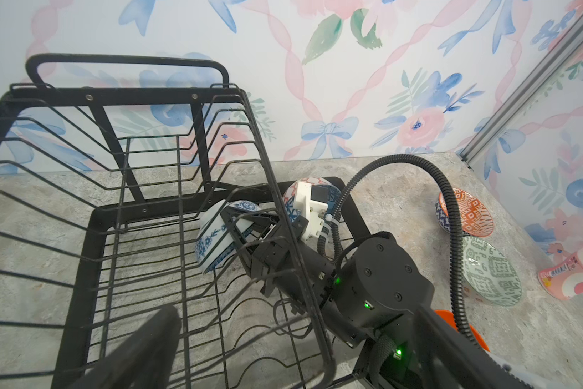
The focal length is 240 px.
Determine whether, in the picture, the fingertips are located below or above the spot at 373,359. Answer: above
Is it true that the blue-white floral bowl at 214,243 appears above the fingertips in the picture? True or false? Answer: true
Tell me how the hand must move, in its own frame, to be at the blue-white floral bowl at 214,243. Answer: left by 101 mm, then down by 115 mm, then forward by 180 mm
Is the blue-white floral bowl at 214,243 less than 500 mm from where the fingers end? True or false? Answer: true
